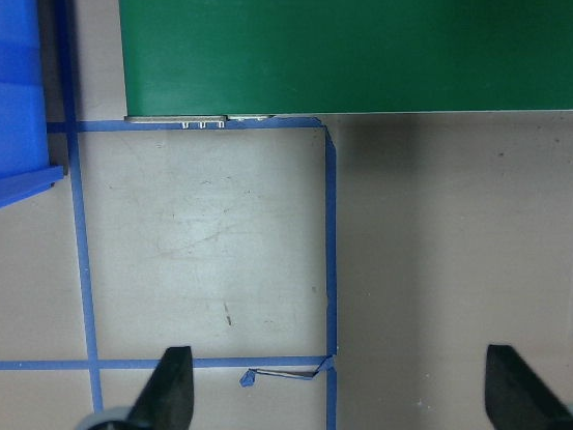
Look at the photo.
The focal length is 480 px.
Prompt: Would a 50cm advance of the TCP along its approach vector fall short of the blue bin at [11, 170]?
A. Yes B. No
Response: B

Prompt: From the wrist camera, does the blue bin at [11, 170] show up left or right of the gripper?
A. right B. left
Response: B

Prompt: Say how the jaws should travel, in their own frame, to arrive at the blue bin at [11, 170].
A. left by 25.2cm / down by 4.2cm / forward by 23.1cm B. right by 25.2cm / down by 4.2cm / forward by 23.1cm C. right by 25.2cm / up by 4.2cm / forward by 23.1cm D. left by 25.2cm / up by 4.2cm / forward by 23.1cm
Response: D

